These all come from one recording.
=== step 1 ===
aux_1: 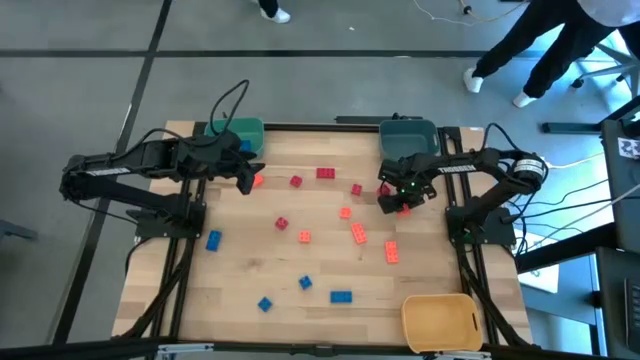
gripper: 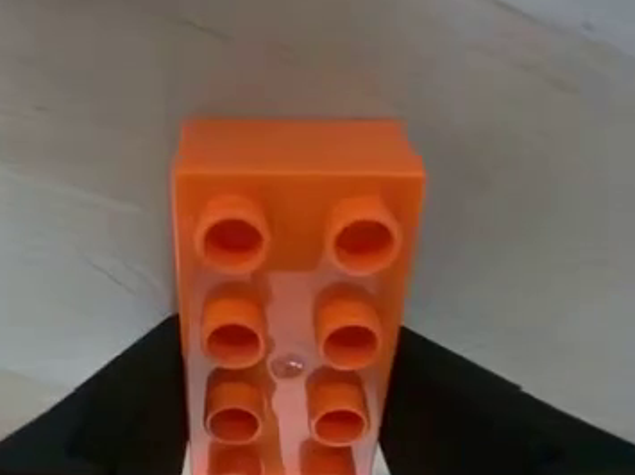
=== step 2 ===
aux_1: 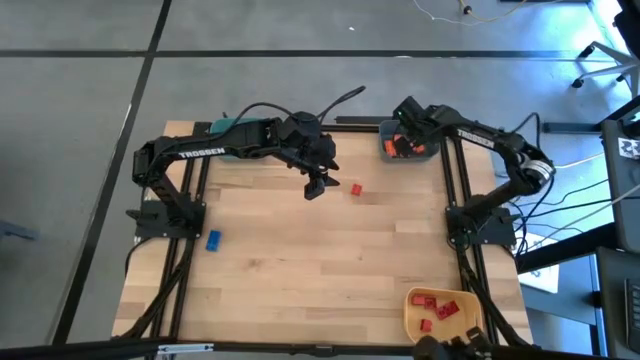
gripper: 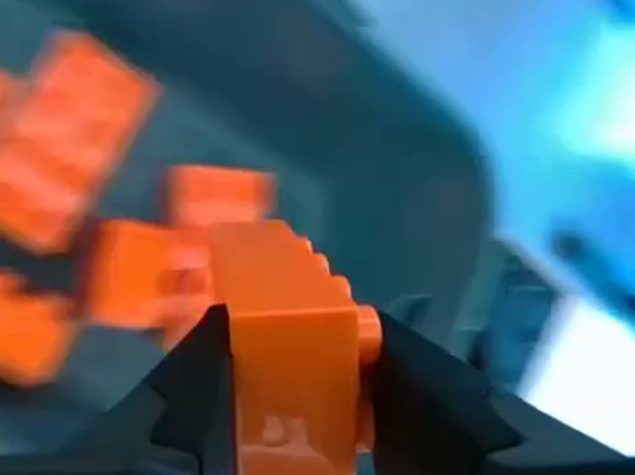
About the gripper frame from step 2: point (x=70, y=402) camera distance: 0.196 m
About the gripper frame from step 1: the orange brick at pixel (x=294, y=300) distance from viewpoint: 0.082 m
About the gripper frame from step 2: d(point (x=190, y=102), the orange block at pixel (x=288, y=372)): 0.157 m
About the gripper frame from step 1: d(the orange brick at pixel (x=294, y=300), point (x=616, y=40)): 0.057 m
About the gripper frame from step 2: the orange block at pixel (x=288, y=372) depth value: 0.089 m
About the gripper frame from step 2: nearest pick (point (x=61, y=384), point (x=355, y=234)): point (x=61, y=384)
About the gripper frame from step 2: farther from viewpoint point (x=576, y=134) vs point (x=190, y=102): point (x=576, y=134)
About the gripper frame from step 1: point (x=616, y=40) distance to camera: 0.085 m
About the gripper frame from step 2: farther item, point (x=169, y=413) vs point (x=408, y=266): point (x=408, y=266)
